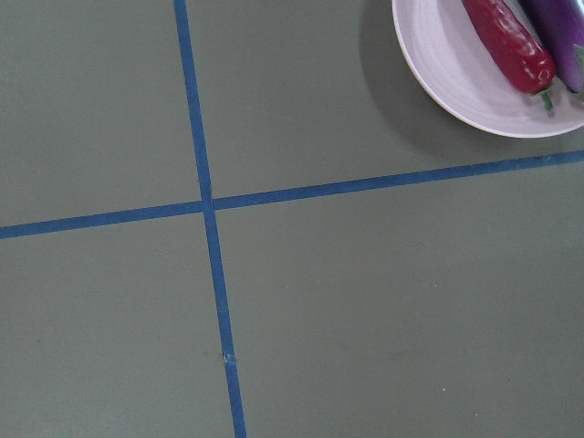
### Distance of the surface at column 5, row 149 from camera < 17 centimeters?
No.

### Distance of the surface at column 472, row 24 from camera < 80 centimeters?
Yes.

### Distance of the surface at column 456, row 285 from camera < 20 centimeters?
No.

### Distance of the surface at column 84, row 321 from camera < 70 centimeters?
Yes.

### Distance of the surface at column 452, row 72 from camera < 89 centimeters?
Yes.

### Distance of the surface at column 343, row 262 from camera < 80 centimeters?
Yes.

